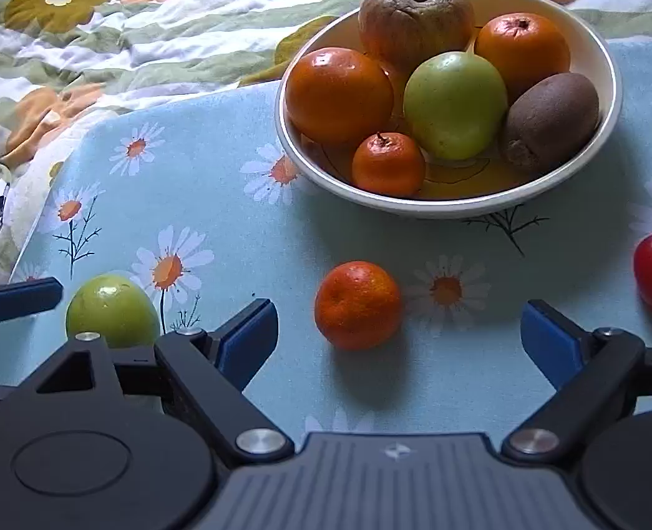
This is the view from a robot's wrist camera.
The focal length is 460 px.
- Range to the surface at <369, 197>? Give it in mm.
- Somewhere near 204 millimetres.
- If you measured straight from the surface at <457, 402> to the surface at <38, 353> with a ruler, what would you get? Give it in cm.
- Roughly 25.9 centimetres.
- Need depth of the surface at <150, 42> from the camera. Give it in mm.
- Estimated at 825 millimetres.
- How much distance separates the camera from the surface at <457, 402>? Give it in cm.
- Roughly 18.5 centimetres.
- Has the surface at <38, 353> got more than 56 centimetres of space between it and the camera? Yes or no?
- No.
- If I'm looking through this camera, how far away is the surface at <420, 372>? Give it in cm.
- Approximately 19.7 centimetres.
